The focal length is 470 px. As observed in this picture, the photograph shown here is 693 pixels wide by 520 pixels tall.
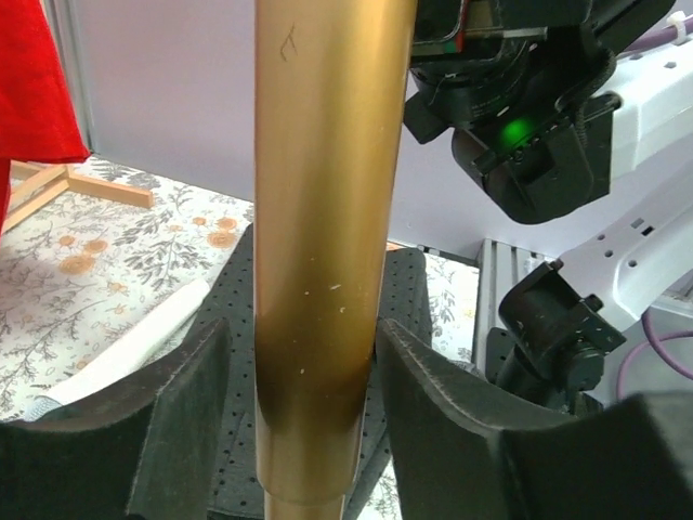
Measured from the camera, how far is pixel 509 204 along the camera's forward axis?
268mm

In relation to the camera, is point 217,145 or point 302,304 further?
point 217,145

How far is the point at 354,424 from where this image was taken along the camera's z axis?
0.426ft

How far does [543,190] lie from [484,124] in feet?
0.15

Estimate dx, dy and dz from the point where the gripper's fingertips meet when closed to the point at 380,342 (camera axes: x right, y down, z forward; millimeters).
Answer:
(22, 2, -24)

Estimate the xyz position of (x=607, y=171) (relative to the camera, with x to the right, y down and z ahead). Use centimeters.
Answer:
(14.6, -4.9, 27.1)

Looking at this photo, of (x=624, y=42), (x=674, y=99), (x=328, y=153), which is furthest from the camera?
(x=674, y=99)

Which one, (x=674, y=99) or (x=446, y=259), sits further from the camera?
(x=446, y=259)

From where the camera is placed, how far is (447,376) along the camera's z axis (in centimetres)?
9.4

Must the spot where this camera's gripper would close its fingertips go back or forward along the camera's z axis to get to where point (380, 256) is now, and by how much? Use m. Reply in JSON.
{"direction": "back", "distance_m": 0.031}

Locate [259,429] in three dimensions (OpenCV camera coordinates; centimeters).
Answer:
(-2.5, 4.9, 13.2)

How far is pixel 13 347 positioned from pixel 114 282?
0.12m

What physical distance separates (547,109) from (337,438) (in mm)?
197

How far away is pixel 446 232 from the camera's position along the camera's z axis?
75.4 cm

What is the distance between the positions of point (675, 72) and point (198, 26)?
2.029 feet

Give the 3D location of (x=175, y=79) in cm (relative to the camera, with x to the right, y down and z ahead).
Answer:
(-27.1, -28.6, 72.1)

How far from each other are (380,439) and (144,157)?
32.96 inches

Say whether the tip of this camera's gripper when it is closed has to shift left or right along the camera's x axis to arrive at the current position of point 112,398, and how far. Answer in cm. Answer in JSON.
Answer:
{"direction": "left", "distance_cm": 2.6}

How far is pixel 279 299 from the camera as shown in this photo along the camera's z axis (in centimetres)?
11.3

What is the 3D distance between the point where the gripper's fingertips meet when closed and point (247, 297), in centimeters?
38.0

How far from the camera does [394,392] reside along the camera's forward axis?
0.285ft

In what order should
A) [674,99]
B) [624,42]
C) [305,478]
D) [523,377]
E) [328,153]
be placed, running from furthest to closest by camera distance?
[523,377]
[674,99]
[624,42]
[305,478]
[328,153]

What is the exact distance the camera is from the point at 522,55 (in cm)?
21.5

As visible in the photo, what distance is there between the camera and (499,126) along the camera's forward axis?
250 millimetres

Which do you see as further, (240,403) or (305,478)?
(305,478)

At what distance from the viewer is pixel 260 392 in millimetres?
126

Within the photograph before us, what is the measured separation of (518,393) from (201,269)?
0.38m
